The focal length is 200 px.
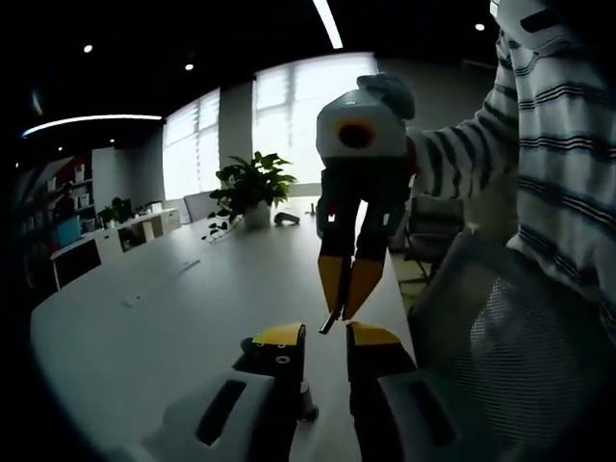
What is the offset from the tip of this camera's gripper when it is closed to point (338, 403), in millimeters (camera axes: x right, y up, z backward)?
(13, -121, -47)

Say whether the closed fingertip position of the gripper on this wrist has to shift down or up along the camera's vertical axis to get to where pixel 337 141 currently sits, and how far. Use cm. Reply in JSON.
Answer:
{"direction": "up", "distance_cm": 12.8}

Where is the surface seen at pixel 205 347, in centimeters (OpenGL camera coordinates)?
(-17.5, -16.8, -23.4)

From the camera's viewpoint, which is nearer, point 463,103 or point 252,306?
point 252,306

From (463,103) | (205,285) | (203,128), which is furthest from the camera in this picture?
(203,128)

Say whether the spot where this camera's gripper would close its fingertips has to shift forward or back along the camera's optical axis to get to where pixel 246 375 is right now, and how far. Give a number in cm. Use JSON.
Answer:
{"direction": "back", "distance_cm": 6.0}

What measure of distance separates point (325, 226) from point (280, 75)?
308.3cm

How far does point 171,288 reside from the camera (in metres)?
0.39

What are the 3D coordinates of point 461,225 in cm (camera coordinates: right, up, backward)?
(126.1, 8.6, -154.7)

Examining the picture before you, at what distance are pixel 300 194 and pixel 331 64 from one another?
190.4 cm

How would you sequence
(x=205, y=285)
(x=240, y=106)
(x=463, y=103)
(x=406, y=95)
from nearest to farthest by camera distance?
1. (x=406, y=95)
2. (x=205, y=285)
3. (x=463, y=103)
4. (x=240, y=106)

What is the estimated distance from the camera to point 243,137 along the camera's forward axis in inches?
98.61

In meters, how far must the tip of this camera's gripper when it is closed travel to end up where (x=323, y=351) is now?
0.16

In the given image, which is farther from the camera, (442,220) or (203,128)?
(203,128)

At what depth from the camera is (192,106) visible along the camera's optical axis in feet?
8.58

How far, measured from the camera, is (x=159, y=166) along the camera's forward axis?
3065 millimetres

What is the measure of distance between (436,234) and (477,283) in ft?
4.84

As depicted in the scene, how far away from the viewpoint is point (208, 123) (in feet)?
8.69

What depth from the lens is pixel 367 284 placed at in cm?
13.8

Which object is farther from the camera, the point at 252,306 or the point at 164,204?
the point at 164,204

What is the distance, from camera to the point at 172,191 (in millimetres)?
3160

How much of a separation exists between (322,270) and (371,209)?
61 millimetres

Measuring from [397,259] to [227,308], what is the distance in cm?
210.8

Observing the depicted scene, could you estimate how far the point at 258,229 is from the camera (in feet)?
2.93

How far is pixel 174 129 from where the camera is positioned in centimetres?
281.7

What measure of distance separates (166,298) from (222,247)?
13.66 inches

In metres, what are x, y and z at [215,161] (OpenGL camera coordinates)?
(-1.725, 1.188, -2.804)
